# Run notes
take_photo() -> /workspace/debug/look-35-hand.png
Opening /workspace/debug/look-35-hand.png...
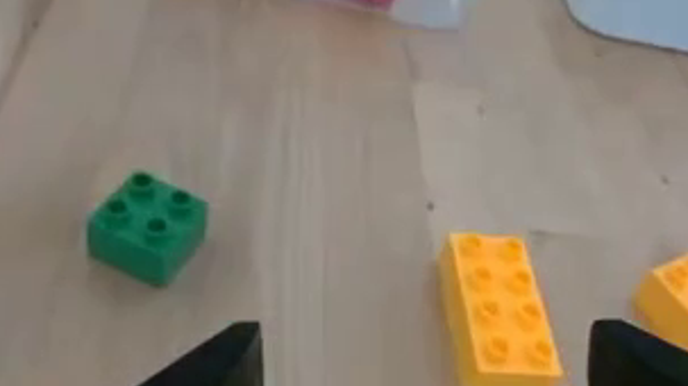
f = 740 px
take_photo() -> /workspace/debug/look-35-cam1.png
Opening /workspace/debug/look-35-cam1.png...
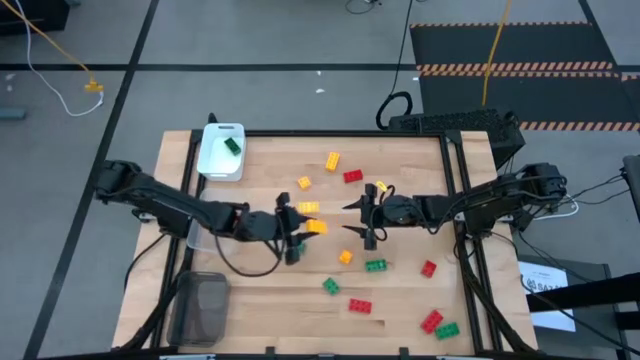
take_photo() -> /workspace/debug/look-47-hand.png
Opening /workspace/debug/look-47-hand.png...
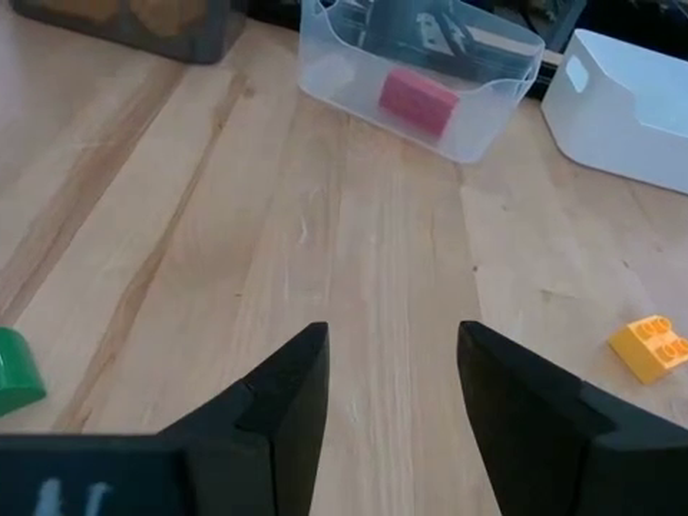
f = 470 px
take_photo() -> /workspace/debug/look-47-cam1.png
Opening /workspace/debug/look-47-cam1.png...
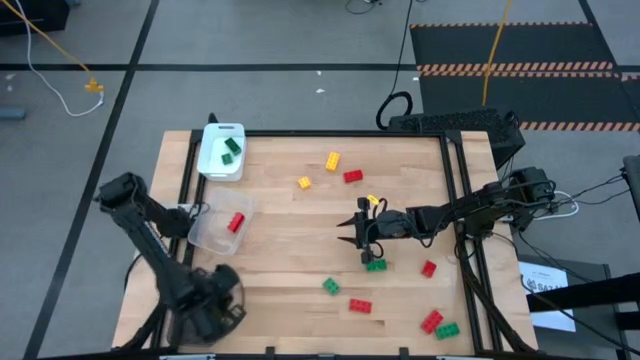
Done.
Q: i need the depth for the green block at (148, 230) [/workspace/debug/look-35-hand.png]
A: 0.246 m.
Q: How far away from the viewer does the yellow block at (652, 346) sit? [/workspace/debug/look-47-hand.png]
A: That's 0.257 m.
